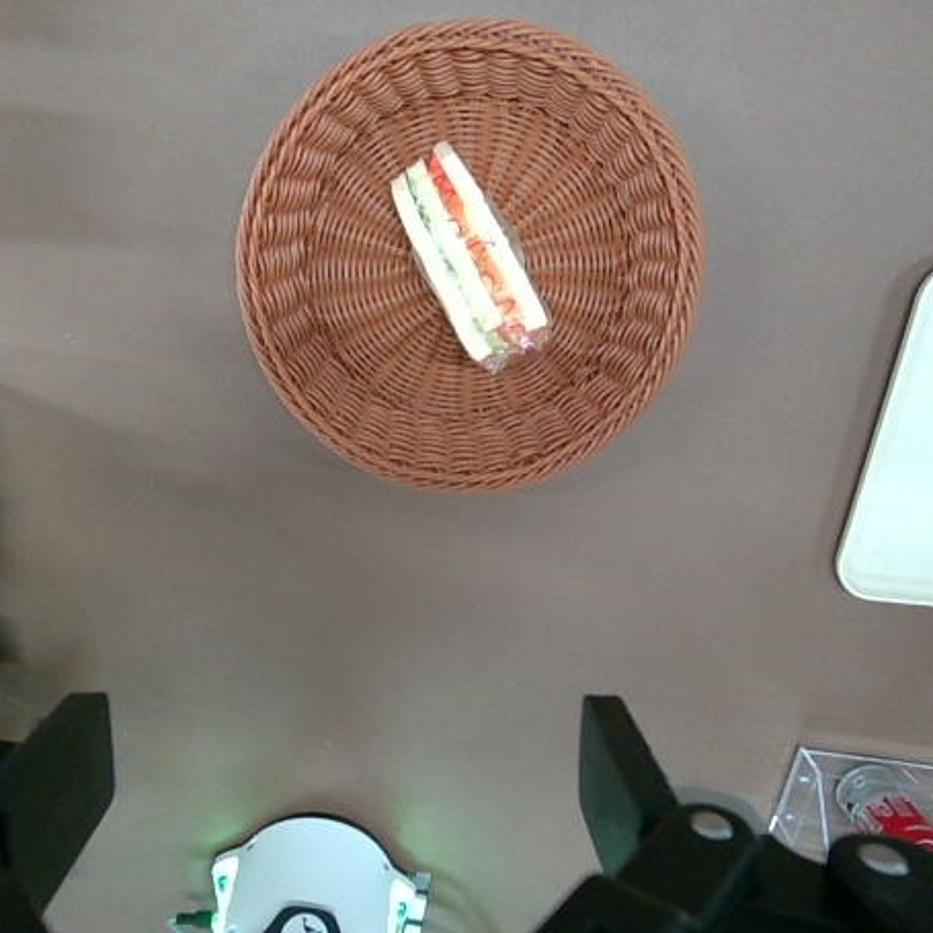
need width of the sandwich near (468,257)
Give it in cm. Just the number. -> 5.3
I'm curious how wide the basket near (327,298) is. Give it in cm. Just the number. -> 28.9
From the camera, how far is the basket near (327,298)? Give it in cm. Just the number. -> 55.2
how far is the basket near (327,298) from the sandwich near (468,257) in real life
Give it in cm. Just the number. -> 13.0
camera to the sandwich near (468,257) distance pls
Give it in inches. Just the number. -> 18.1
